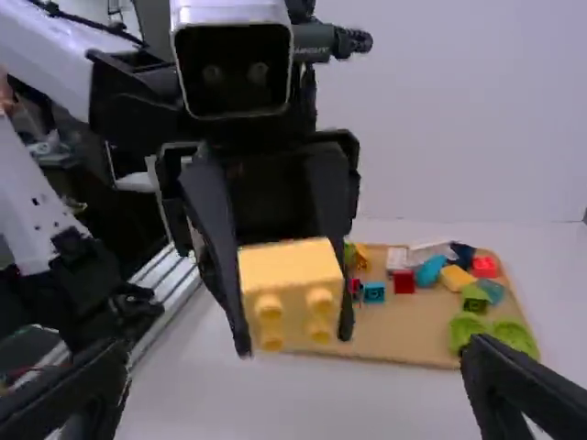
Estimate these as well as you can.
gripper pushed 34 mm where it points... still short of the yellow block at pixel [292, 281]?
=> no
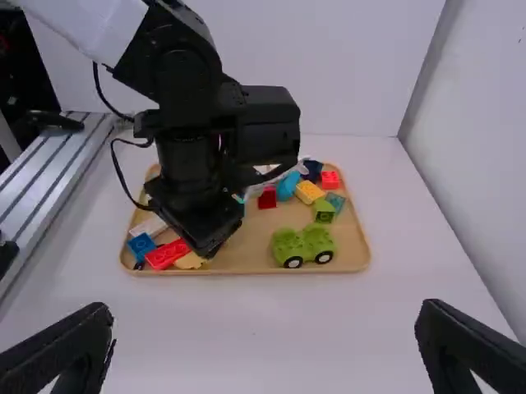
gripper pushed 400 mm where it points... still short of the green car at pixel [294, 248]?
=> no
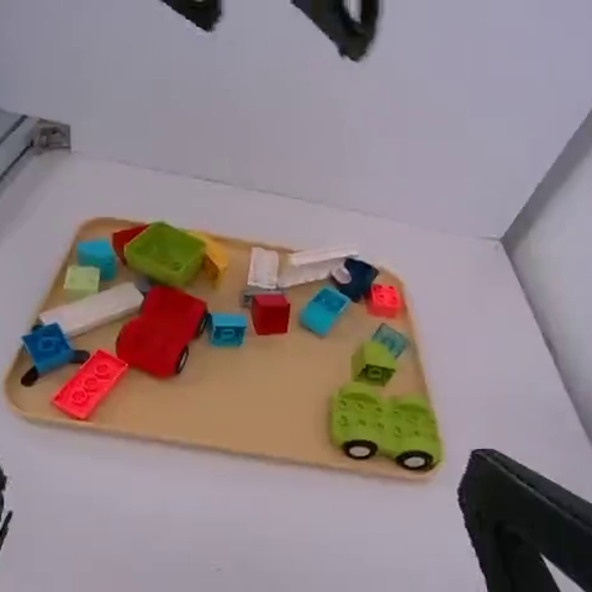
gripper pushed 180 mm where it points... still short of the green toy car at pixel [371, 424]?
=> yes
